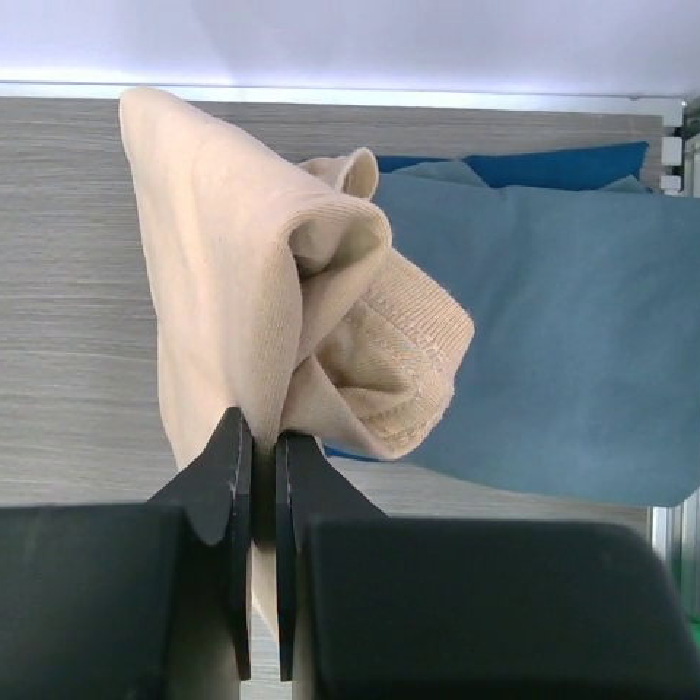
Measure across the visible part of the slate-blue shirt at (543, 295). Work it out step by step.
Physical span ≈ 19.5 cm
Opposite edges: (525, 490), (554, 190)
Span in the image = sqrt((554 - 525)^2 + (490 - 190)^2) = 301 px
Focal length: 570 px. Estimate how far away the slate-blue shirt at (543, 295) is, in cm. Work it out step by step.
Distance = focal length * physical span / span in the image = 570 * 19.5 / 301 = 36.9 cm
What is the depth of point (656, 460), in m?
0.348
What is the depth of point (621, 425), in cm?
35.1
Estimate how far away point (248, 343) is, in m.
0.125
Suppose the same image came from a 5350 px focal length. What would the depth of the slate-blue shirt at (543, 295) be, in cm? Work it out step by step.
Distance = focal length * physical span / span in the image = 5350 * 19.5 / 301 = 346.6 cm
